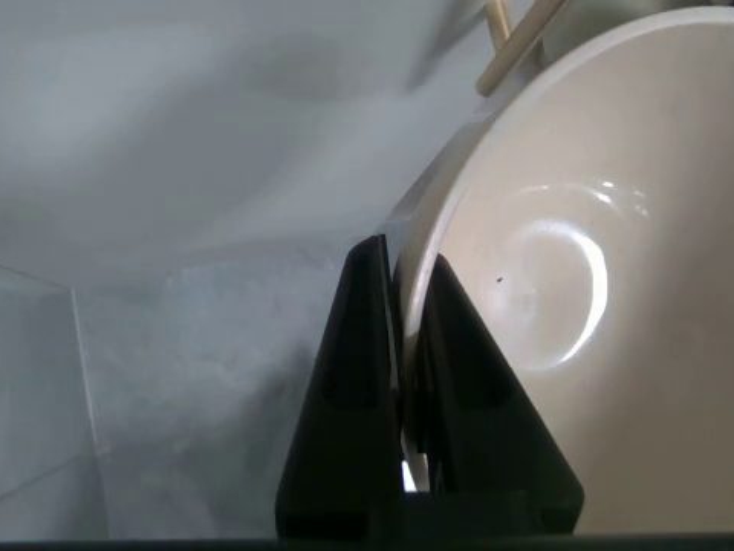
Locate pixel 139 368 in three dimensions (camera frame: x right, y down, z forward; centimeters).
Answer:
(-32.6, 13.3, 70.6)

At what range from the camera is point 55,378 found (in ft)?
1.920

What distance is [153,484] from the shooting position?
699 mm

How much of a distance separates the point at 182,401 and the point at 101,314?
0.556ft

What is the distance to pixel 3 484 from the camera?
438mm

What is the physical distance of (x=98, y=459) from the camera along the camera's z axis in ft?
2.224

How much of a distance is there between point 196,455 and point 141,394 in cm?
11.9

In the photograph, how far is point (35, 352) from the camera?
540 millimetres

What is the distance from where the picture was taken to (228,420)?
725 mm

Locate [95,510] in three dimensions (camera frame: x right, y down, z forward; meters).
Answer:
(-0.358, 0.310, 0.640)

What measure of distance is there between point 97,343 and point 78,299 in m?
0.067

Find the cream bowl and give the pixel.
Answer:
(636, 291)

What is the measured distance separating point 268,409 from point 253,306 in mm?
155

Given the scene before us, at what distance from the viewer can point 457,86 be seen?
0.334 metres

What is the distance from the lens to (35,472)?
0.502 m
